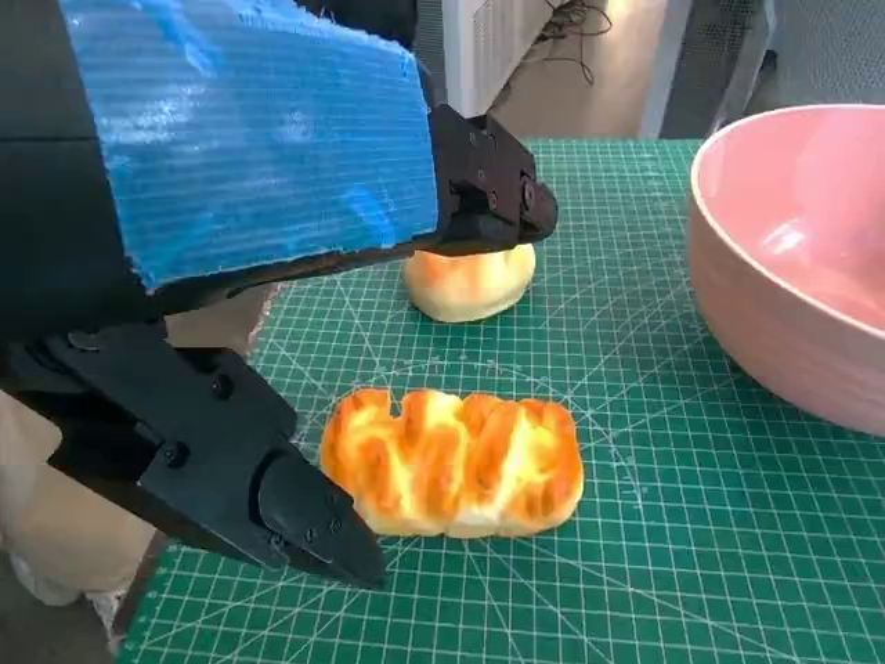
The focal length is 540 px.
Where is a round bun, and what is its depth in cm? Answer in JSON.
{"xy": [470, 280], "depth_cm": 30.6}
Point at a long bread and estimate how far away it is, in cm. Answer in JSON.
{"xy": [450, 461], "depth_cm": 22.0}
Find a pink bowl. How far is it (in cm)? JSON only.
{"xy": [801, 263], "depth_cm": 33.5}
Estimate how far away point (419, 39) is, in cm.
151.2
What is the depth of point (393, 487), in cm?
21.9
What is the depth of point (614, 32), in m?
2.359
